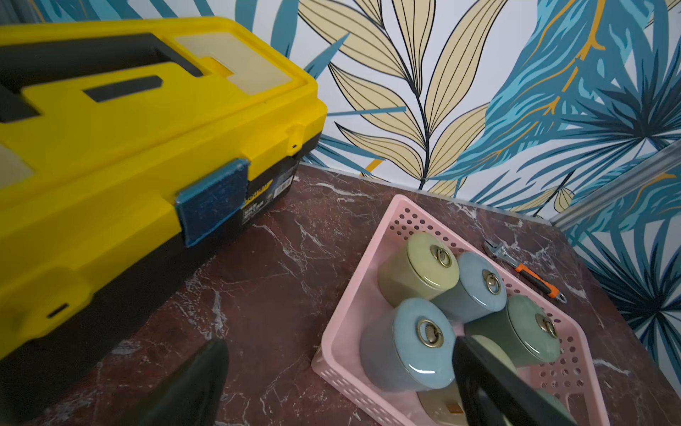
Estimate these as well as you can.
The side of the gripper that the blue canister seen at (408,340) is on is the right.
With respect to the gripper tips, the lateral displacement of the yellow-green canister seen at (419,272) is ten centimetres to the right.
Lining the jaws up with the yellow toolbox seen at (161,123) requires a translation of twelve centimetres to the left and seven centimetres up.
